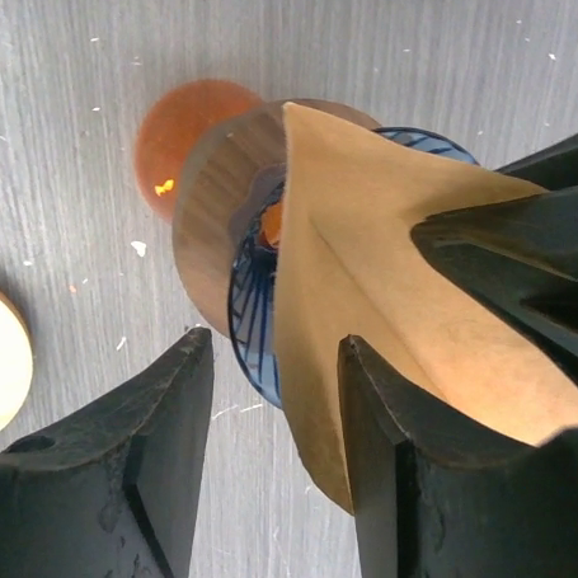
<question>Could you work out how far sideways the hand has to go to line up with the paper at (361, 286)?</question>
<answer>Right by 2.4cm.</answer>
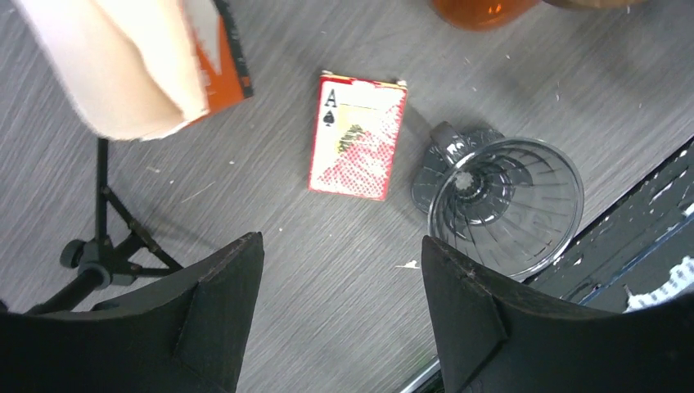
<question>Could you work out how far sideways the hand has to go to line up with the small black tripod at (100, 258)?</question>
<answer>Left by 17.4cm.</answer>
